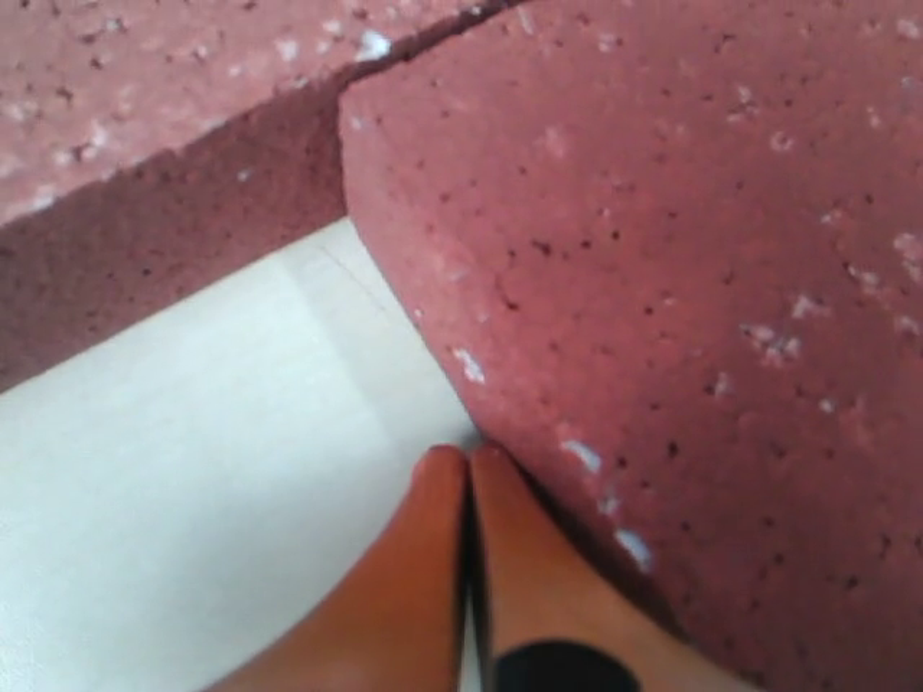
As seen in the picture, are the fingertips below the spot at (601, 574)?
No.
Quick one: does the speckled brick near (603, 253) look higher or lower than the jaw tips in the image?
The speckled brick near (603, 253) is higher in the image.
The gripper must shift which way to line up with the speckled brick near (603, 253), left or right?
Right, judging by the image.
